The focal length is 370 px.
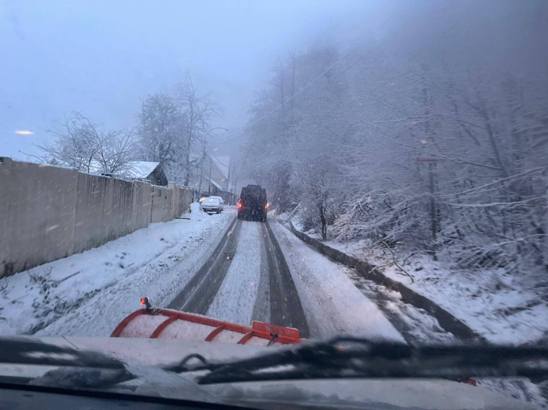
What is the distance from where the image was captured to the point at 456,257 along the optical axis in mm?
7383

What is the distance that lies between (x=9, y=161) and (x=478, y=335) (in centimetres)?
754

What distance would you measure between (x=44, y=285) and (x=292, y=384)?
5.82 metres

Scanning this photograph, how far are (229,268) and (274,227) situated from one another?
567 inches

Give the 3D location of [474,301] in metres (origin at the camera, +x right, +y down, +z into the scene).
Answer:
(3.18, 1.53, 5.90)

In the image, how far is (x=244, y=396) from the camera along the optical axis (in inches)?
80.0

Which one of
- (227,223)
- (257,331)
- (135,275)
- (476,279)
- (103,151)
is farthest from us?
(227,223)

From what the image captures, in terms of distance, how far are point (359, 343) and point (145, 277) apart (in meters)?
6.20

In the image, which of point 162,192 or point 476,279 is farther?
point 162,192

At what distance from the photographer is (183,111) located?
39344 millimetres

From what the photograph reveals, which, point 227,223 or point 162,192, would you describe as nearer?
point 162,192

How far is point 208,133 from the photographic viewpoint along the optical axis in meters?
39.6

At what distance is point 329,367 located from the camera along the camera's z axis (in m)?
2.45

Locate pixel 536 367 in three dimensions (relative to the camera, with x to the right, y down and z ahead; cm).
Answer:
(200, 124, 284)

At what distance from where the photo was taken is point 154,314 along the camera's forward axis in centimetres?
375

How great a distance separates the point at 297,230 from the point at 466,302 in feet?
50.4

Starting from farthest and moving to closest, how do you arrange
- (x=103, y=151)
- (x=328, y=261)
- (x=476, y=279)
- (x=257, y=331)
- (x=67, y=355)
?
(x=103, y=151) > (x=328, y=261) > (x=476, y=279) > (x=257, y=331) > (x=67, y=355)

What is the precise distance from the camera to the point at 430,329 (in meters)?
5.35

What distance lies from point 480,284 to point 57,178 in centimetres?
843

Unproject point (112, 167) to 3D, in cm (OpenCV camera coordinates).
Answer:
(-740, -172, 1706)

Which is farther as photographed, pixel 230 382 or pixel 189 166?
pixel 189 166

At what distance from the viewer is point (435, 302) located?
5.93 metres

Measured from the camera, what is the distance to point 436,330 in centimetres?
534
